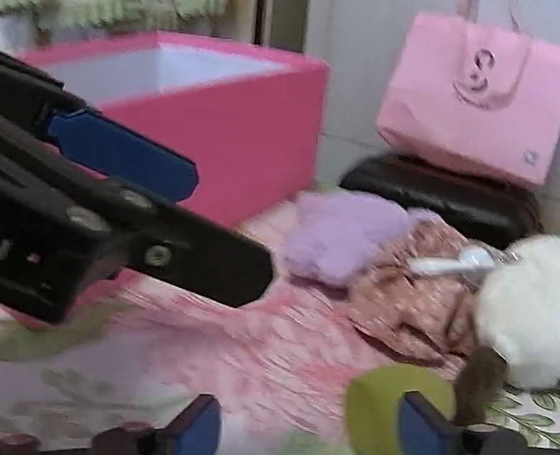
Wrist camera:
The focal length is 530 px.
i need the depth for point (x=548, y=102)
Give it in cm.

80 cm

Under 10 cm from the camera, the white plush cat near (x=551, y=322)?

no

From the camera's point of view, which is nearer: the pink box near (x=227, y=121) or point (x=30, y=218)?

point (x=30, y=218)

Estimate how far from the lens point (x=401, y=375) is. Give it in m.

0.21 m

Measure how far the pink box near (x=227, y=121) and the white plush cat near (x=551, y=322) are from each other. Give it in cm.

22 cm

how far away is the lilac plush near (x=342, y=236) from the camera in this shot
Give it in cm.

32 cm

